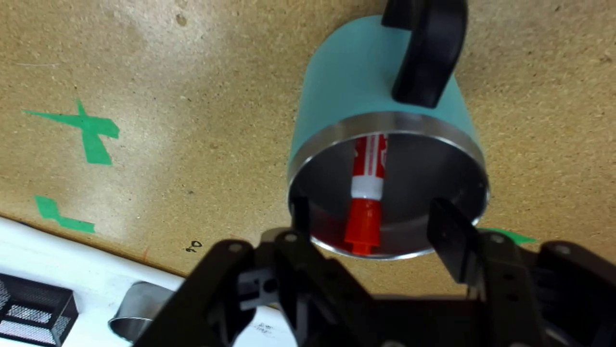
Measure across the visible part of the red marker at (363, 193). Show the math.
Real size ≈ 1.5 cm
Edge pixels: (351, 193), (381, 195)
Size in pixels = √((381 − 351)² + (195 − 193)²) = 30 px
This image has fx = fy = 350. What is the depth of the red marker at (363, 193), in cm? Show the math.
Depth = focal length × real size ÷ size in pixels = 350 × 1.5 ÷ 30 = 17.5 cm
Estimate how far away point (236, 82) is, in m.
0.25
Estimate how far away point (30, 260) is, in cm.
47.2
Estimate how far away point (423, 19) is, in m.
0.11
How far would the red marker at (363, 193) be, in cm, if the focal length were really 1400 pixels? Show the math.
Depth = focal length × real size ÷ size in pixels = 1400 × 1.5 ÷ 30 = 70.0 cm
